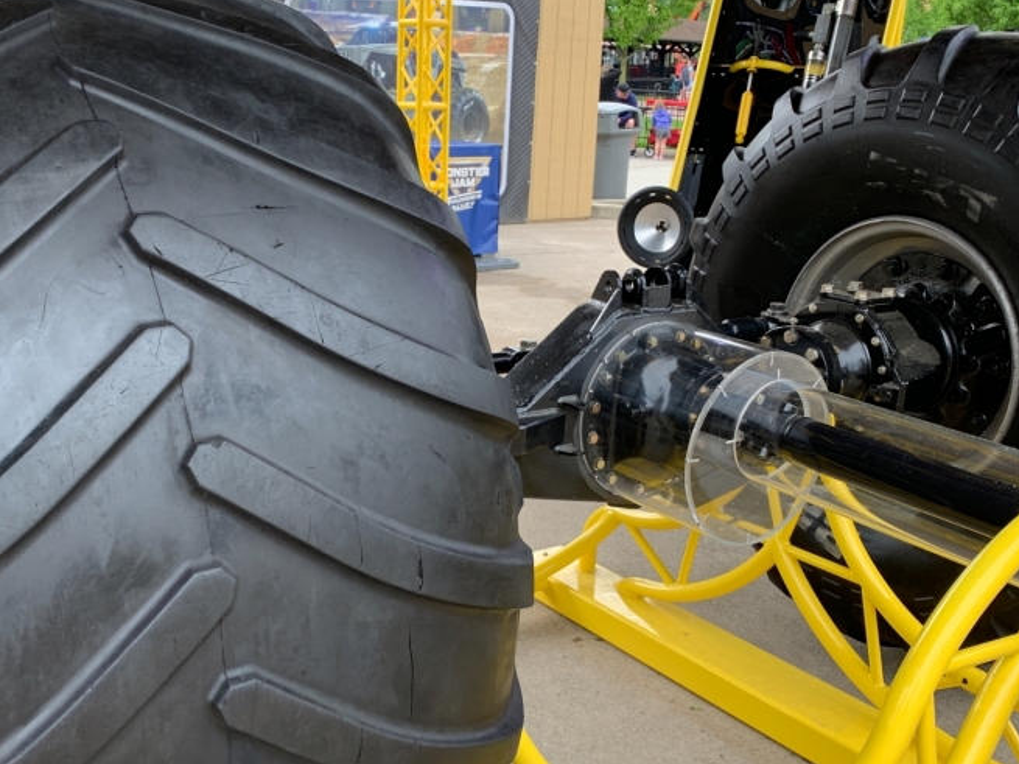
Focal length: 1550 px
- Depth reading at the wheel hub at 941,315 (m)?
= 3.38
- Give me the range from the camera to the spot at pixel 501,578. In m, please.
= 2.23
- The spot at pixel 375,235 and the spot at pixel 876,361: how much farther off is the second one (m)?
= 1.09
